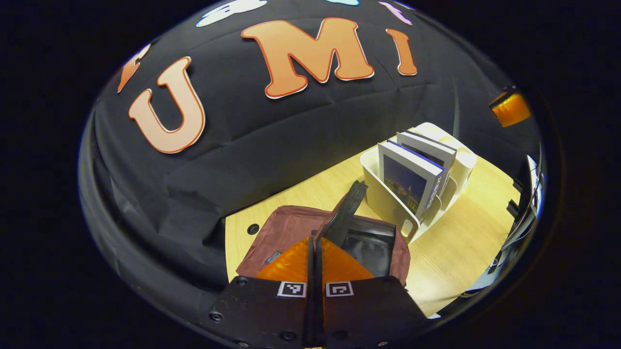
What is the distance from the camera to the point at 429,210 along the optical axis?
0.985 ft

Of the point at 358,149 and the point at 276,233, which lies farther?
the point at 358,149

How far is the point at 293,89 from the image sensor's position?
376mm

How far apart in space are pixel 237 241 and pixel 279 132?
49.4 centimetres

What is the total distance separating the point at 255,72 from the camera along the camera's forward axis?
0.304 metres

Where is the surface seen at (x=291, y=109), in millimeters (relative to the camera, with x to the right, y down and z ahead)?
(-55, -218, 418)

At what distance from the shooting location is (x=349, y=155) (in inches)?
25.42

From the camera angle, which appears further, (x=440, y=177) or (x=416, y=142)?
(x=416, y=142)

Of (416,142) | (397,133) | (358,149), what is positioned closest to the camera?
(416,142)

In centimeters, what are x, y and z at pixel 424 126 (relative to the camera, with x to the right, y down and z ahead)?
(42.2, -20.5, 43.8)

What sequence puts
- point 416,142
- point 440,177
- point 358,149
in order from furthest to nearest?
point 358,149 > point 416,142 > point 440,177

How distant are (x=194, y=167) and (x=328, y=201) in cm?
49.4

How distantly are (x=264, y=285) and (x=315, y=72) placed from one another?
498mm

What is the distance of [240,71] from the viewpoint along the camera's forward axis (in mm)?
289

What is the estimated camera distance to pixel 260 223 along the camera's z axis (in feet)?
1.838

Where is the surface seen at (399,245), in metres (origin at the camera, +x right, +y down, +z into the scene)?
(0.210, 0.189, 0.287)

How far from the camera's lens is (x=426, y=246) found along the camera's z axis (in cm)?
29.0

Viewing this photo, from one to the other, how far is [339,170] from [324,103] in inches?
12.90

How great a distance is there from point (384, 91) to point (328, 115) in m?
0.270

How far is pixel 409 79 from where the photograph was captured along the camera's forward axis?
0.459 meters

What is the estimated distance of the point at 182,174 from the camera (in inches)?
16.30

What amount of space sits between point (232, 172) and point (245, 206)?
210 millimetres

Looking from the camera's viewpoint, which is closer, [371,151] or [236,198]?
[371,151]
